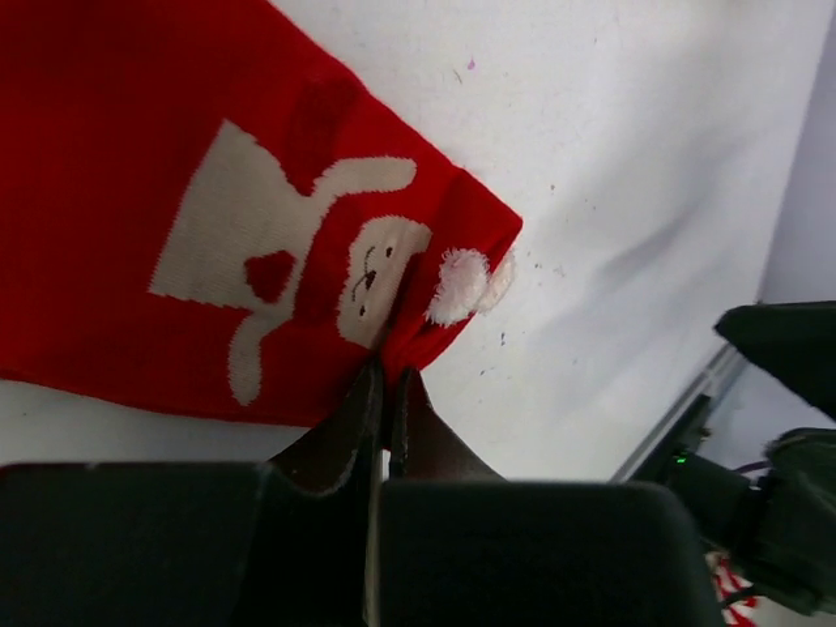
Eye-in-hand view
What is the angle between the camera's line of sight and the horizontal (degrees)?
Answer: approximately 41°
